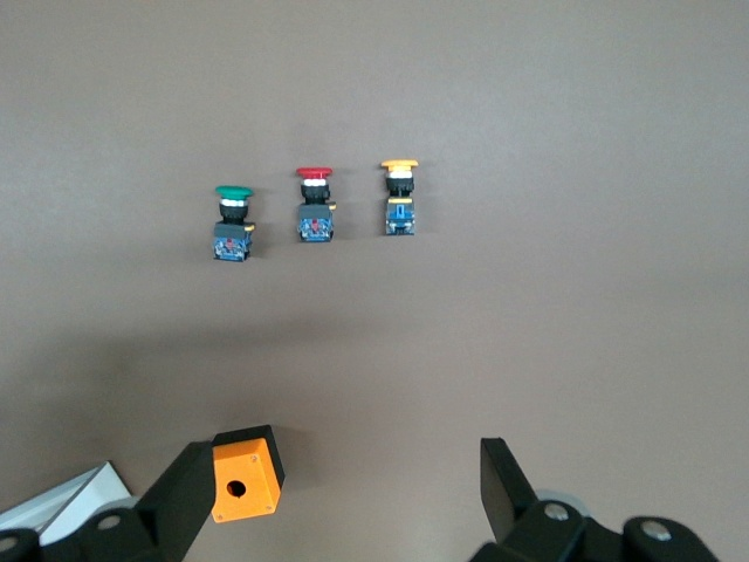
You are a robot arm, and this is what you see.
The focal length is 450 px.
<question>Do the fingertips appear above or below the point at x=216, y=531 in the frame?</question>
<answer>In the frame, the fingertips are above the point at x=216, y=531.</answer>
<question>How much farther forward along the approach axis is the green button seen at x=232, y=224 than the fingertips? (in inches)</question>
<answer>Around 13.0 in forward.</answer>
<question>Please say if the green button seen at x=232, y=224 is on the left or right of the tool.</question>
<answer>left</answer>
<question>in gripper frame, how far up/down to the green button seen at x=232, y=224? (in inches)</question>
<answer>Move the gripper 3.3 in up.</answer>
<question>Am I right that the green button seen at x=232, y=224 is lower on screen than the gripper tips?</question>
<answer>No.</answer>
